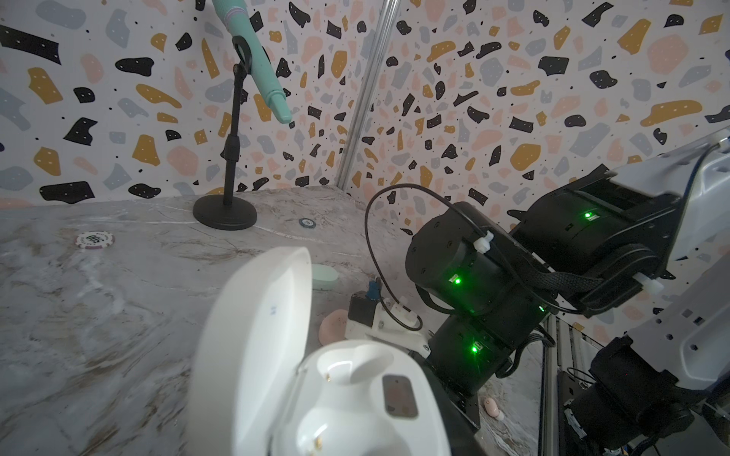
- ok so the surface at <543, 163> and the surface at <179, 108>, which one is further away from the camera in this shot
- the surface at <543, 163>
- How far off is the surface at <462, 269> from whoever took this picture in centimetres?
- ~19 cm
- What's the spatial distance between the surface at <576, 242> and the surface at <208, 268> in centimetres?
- ~44 cm
